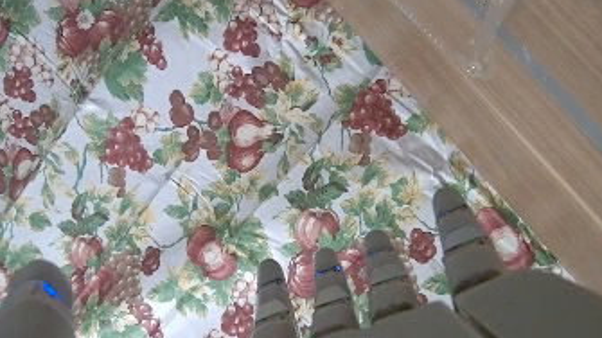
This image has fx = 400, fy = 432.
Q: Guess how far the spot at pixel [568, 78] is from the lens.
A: 317 mm.
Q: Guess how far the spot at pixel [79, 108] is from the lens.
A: 672 mm.
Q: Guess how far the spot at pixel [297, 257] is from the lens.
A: 601 mm.
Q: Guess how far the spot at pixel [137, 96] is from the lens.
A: 675 mm.
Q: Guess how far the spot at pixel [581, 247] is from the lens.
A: 481 mm.
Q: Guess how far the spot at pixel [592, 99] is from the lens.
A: 313 mm.
